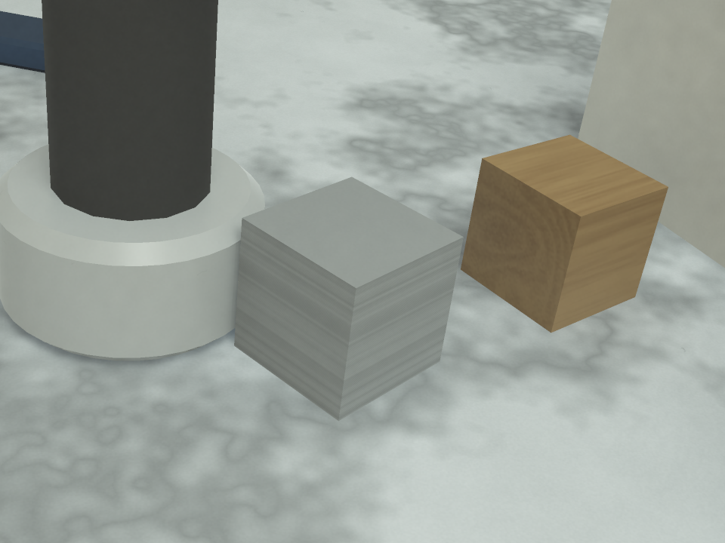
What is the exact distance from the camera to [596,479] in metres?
0.248

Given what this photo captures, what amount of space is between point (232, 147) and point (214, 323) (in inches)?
4.87

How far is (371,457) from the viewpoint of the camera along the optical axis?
9.68 inches

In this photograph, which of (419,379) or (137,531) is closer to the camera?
(137,531)

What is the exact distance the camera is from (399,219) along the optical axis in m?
0.264

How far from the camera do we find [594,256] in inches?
11.55

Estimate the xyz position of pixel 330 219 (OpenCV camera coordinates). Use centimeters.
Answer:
(-0.8, -1.3, 26.0)

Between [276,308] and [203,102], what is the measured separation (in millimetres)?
53

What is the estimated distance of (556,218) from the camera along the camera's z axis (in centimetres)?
28.6

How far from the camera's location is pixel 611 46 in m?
0.371

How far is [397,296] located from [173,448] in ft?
0.207

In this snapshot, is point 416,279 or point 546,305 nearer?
point 416,279

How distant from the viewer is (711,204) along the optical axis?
13.51 inches

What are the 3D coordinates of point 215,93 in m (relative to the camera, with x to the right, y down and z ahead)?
(-0.058, -0.070, 0.416)

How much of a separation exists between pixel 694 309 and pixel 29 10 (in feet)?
1.048

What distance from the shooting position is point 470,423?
0.855 feet

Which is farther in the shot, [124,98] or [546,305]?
[546,305]
